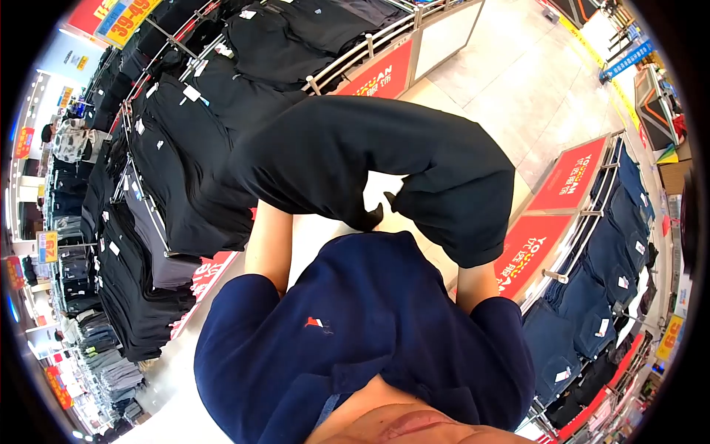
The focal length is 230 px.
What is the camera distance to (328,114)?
23.0cm

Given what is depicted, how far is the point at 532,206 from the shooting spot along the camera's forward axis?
3.714ft

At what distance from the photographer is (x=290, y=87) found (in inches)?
27.01

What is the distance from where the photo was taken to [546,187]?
3.653 feet

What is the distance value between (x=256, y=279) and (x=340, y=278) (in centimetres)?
13.7

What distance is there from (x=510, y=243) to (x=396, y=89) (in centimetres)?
112.4

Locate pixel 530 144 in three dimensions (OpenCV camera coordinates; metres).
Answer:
(1.365, -0.600, 1.266)

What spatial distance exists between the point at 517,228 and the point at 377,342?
1.334 metres

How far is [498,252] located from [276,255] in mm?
383

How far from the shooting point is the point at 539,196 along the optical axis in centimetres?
113.1

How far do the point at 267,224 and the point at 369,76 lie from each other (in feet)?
2.857

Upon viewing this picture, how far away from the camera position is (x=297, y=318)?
0.851 ft

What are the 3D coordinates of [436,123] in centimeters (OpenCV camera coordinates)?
(10.1, -11.8, 24.2)

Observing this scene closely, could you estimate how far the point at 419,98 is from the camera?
53.08 inches

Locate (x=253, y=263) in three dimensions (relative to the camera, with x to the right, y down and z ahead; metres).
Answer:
(-0.176, 0.074, 0.376)

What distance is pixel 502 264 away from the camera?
3.352ft

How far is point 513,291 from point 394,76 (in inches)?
47.03

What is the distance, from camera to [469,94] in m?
1.336
